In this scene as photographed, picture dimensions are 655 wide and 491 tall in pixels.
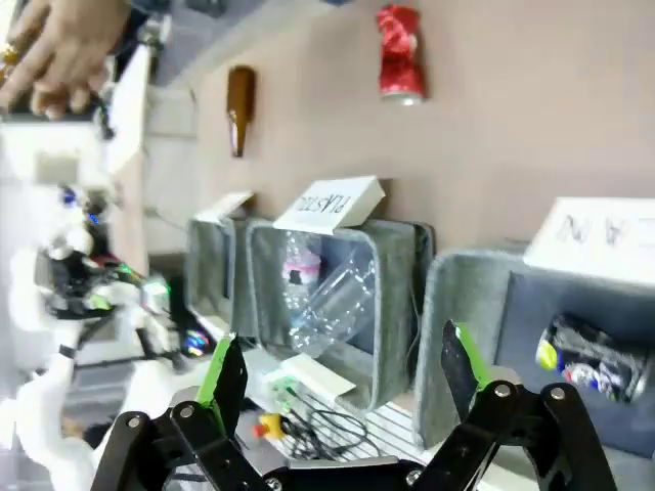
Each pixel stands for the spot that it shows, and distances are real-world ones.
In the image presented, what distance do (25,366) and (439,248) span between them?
6012 mm

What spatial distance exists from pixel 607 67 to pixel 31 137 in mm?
5937

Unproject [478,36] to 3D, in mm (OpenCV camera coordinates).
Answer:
(165, -244, 348)

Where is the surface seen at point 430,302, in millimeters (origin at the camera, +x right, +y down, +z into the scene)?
(87, 44, 320)

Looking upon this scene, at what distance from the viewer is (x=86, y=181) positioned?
4.385 metres

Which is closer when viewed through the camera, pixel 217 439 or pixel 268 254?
pixel 217 439

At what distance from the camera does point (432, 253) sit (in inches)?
16.67

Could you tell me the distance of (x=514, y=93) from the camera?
1.083 feet

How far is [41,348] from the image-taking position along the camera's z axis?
410.9 centimetres

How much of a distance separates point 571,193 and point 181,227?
6.933 feet

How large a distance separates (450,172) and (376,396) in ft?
0.871

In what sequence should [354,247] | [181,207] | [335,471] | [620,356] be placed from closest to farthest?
[335,471], [620,356], [354,247], [181,207]

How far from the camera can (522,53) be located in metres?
0.315

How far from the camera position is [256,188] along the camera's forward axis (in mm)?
709

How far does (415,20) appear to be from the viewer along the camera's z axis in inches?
15.37

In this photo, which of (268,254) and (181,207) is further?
(181,207)

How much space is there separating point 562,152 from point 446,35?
0.200m

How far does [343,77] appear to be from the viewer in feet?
1.672

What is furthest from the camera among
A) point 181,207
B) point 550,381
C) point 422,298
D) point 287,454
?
point 181,207

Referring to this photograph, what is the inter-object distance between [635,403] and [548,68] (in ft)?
1.108

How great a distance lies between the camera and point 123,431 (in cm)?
8.3

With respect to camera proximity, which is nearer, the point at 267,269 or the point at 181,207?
the point at 267,269

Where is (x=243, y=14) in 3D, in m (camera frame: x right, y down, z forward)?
(-0.685, -1.820, 2.388)
